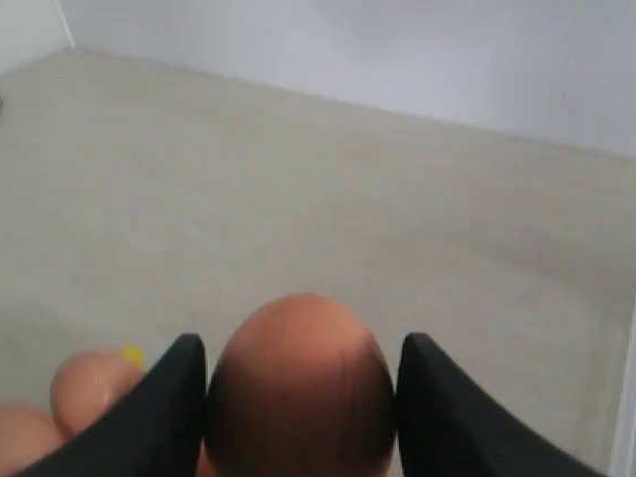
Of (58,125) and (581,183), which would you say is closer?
(581,183)

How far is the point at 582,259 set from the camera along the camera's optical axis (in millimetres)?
373

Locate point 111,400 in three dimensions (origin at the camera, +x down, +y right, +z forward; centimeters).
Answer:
(6.9, -8.8, 23.6)

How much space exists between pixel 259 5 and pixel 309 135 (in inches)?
6.28

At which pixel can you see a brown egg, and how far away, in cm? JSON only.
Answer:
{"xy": [298, 394], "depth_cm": 9.8}

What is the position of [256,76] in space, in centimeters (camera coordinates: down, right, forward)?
(-19.3, -7.3, 65.3)

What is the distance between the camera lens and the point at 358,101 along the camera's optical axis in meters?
0.590

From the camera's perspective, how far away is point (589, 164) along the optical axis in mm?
463

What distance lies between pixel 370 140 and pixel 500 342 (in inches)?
10.42

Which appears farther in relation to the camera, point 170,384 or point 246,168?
point 246,168

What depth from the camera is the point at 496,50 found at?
1.564 ft

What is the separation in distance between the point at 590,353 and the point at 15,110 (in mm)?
672

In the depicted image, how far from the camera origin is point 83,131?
0.605m

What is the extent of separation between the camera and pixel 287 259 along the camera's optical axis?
400mm

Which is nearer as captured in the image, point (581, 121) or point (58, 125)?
point (581, 121)

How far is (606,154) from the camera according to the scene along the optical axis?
47.3cm

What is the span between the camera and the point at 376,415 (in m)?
0.104

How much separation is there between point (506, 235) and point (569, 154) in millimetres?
131
